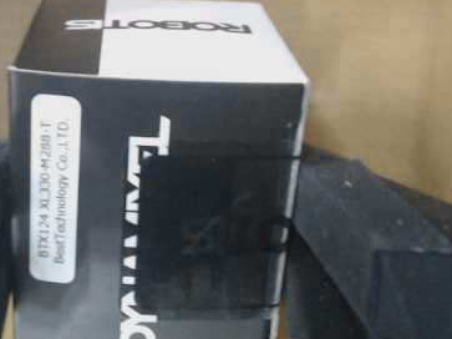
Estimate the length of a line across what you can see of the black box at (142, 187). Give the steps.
Real span ≈ 4.5 cm
Edge pixels: (12, 184), (294, 191)
Span in pixels = √((294 − 12)² + (191 − 184)²) = 282 px
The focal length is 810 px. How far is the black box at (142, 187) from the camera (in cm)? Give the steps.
Distance from the camera = focal length × real span / span in pixels = 810 × 4.5 / 282 = 12.9 cm
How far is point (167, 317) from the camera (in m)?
0.14
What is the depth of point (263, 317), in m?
0.14
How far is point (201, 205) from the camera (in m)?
0.13
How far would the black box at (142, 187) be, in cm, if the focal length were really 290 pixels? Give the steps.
Distance from the camera = focal length × real span / span in pixels = 290 × 4.5 / 282 = 4.6 cm
